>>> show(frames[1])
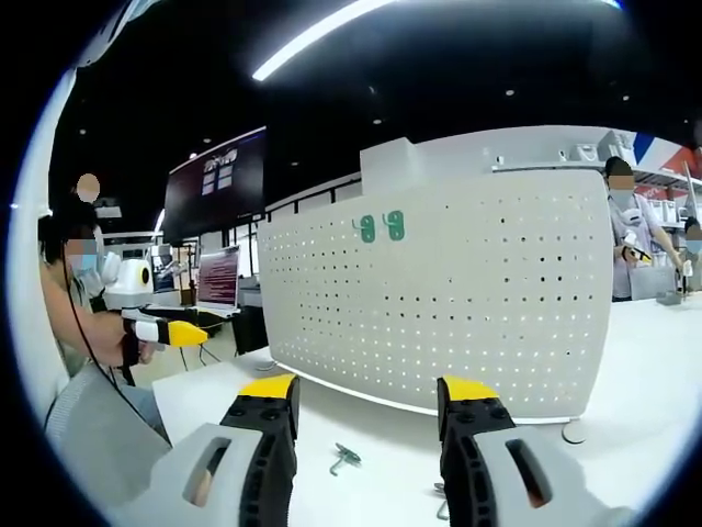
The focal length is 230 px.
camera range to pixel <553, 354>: 22.5 cm
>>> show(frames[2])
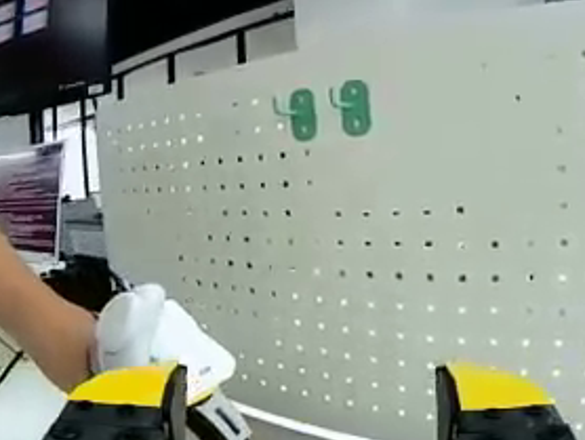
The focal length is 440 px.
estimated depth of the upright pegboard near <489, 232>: 30.1 cm
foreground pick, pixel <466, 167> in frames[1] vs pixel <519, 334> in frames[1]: pixel <519, 334> in frames[1]
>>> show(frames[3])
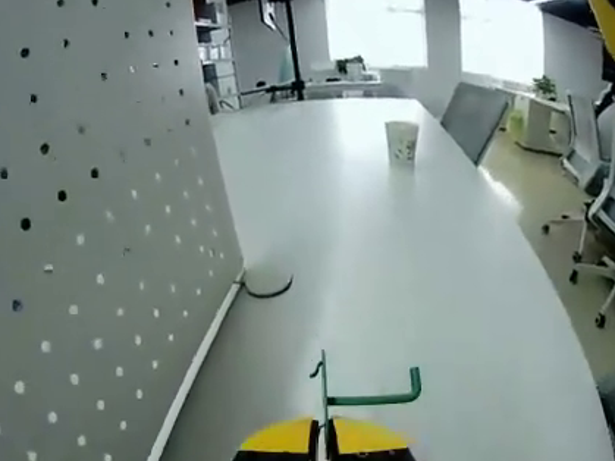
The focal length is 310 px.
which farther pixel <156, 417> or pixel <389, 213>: pixel <389, 213>
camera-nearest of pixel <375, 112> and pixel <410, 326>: pixel <410, 326>
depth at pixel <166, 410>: 18.8 cm
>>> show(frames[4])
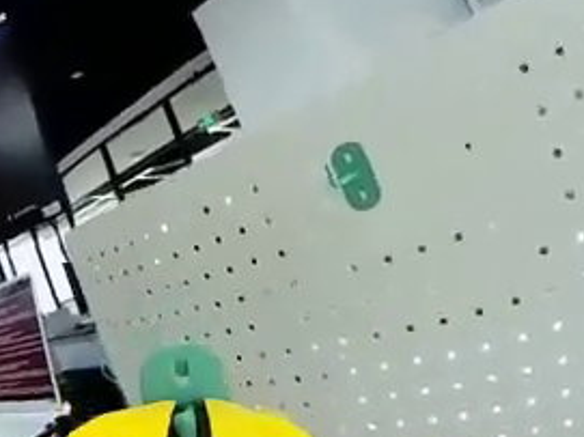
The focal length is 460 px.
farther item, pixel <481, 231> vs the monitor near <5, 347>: the monitor near <5, 347>
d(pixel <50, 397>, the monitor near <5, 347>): 14.6 cm
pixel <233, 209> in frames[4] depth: 35.0 cm
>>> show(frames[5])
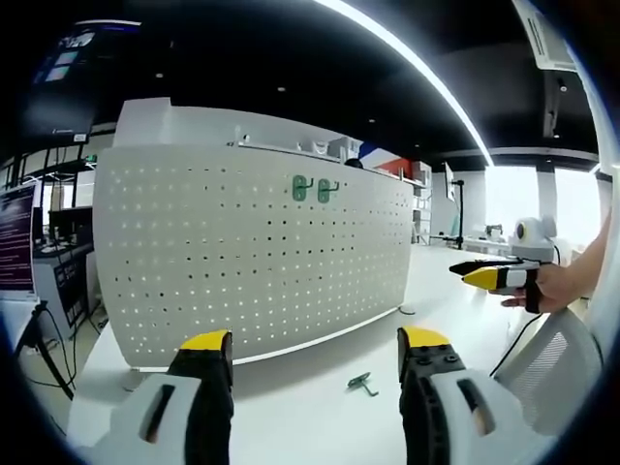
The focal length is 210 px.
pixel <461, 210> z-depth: 181.3 cm
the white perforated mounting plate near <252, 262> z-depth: 31.2 cm
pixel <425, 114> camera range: 261.1 cm
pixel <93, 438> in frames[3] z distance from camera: 11.4 cm
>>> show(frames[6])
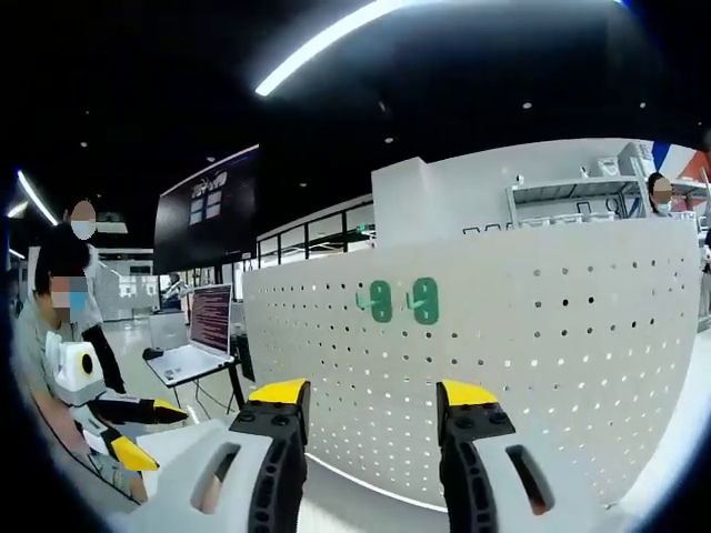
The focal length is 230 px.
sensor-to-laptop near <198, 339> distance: 69.6 cm
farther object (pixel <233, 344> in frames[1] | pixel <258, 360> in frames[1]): pixel <233, 344> in frames[1]
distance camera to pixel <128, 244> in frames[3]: 16.9 cm
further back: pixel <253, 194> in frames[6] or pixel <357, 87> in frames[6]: pixel <357, 87> in frames[6]
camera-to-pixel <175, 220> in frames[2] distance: 48.9 cm
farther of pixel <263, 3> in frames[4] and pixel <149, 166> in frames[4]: pixel <149, 166> in frames[4]
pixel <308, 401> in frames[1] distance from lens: 39.8 cm
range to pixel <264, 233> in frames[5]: 31.8 cm
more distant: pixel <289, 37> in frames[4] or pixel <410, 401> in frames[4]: pixel <289, 37> in frames[4]
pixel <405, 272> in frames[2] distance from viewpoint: 34.4 cm
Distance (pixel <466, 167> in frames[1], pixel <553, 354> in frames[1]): 274.8 cm
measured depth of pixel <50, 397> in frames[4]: 63.1 cm
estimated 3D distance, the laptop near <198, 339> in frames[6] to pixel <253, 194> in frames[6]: 58.6 cm
